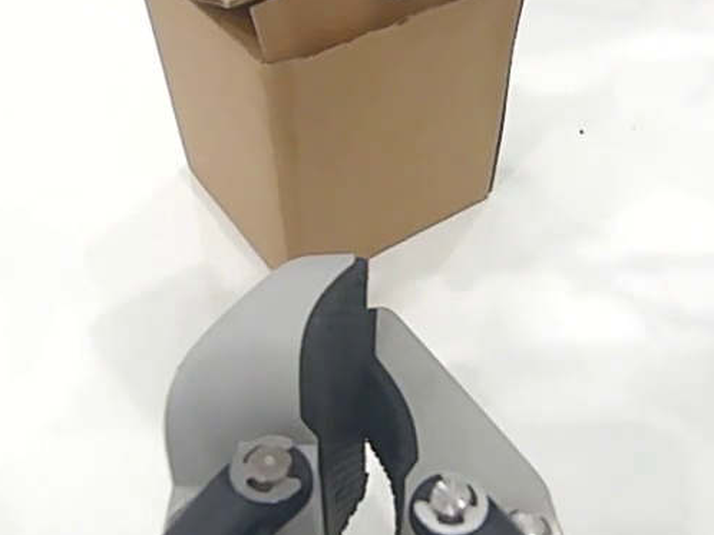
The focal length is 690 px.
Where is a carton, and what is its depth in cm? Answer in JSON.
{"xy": [339, 129], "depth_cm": 18.7}
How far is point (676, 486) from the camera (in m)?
0.180
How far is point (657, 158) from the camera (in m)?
0.262
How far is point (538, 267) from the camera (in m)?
0.229
